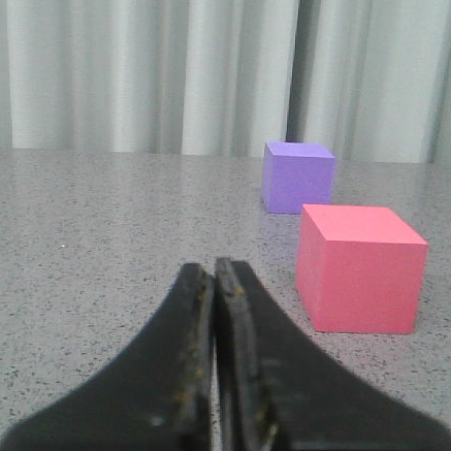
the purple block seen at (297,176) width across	7 cm.
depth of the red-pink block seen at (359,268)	30 cm.
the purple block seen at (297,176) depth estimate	49 cm.
